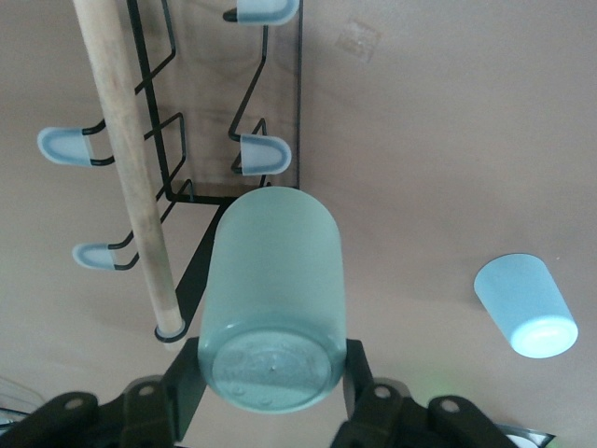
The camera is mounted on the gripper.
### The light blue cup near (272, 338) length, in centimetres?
10.8 cm

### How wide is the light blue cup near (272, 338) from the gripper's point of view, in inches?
2.3 in

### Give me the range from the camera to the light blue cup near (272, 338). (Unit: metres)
0.129 m

